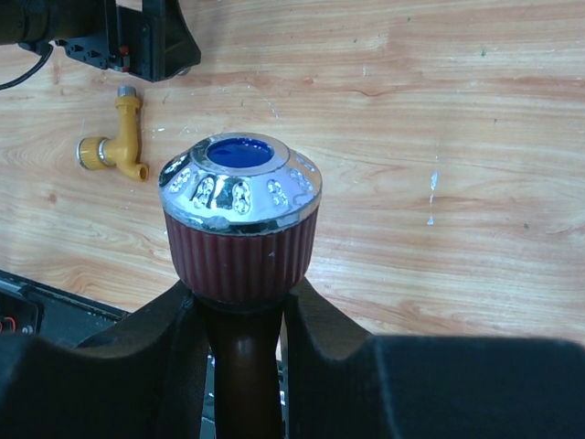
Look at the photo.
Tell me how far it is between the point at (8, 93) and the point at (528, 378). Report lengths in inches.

28

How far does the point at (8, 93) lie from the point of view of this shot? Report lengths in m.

0.55

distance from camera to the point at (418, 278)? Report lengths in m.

0.32

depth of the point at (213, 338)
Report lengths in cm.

11

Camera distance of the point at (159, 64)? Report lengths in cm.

31

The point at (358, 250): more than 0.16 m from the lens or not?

yes

